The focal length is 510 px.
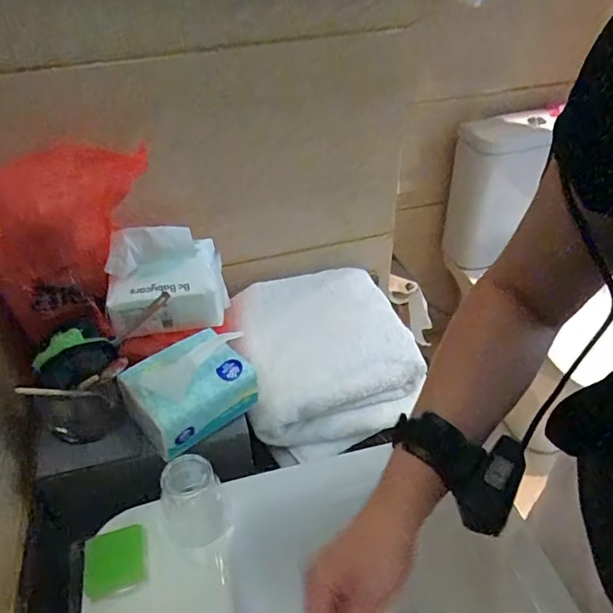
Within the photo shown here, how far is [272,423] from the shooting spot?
2.046ft

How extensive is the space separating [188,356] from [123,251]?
0.138 meters

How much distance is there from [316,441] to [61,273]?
366mm

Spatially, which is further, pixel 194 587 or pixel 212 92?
pixel 212 92

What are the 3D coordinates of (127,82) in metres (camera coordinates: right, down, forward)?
(-0.210, -0.263, 0.598)

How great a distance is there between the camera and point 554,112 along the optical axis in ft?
4.163

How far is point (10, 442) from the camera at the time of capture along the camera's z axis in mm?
517

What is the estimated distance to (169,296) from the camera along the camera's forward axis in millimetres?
569

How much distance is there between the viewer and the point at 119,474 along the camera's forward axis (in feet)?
1.835

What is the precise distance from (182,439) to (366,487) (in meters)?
0.206

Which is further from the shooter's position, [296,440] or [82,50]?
[296,440]

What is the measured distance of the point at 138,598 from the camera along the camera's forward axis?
0.469 metres

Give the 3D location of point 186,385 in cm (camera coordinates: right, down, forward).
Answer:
(-12.5, 8.2, 53.0)

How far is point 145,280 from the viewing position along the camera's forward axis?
581 mm

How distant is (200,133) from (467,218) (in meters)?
0.834

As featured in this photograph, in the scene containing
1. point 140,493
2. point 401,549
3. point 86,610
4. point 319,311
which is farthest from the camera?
point 319,311

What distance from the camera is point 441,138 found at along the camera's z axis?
4.435ft

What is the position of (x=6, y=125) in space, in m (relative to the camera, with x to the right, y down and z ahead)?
(-0.368, -0.222, 0.625)

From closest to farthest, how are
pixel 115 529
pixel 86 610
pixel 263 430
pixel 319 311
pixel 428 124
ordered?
pixel 86 610 → pixel 115 529 → pixel 263 430 → pixel 319 311 → pixel 428 124

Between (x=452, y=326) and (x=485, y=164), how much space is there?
91.5 centimetres

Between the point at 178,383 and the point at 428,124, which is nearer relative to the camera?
the point at 178,383

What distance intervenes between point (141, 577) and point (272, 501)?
0.143m

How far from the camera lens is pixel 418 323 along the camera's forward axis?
0.990 m
